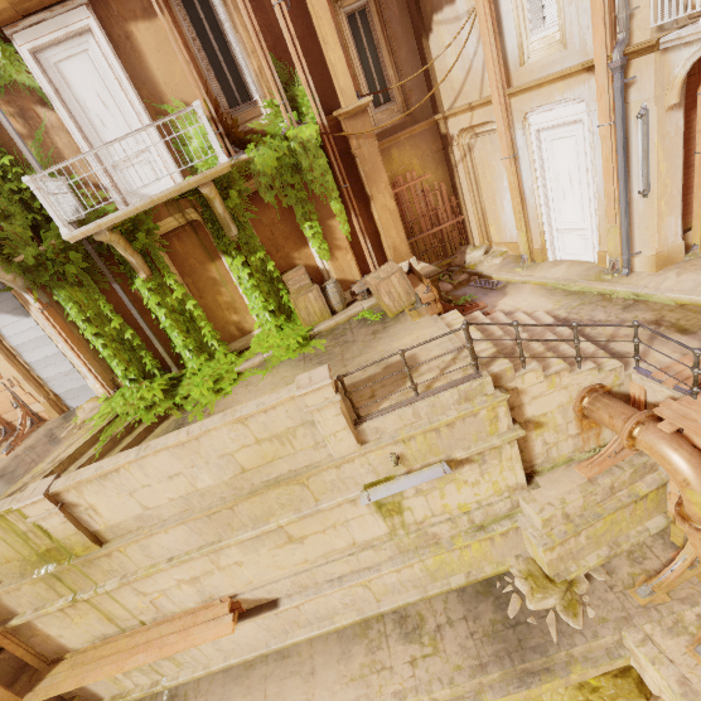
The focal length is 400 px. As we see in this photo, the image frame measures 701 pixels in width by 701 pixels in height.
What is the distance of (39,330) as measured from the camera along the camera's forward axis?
1025 cm

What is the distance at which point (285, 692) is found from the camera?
8020 millimetres

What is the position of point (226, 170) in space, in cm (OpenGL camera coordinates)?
(-252, 363, -818)

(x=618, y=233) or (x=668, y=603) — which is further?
(x=618, y=233)

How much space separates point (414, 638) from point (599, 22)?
12342 millimetres

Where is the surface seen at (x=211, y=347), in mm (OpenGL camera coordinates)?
(-3825, 76, -10955)

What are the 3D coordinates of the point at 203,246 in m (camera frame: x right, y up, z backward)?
(-3.78, 2.66, -10.33)

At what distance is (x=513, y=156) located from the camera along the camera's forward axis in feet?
35.2

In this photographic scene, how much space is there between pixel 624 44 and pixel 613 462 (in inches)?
304

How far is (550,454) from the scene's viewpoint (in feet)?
26.4

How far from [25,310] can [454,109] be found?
12.5 m

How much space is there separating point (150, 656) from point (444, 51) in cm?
1484

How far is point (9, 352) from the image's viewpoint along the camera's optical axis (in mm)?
10533

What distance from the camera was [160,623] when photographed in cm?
829

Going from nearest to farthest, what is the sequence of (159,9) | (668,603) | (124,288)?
(668,603) → (159,9) → (124,288)

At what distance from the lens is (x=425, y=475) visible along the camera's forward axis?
276 inches

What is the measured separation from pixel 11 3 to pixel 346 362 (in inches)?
365

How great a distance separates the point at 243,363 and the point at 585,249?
31.4 feet

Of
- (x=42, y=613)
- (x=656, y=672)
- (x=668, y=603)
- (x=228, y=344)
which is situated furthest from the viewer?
(x=228, y=344)

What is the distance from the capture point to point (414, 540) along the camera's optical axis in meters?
8.15

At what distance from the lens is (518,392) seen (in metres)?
7.26

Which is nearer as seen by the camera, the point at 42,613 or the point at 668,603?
the point at 668,603

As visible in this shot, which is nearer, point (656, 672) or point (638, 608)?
point (656, 672)
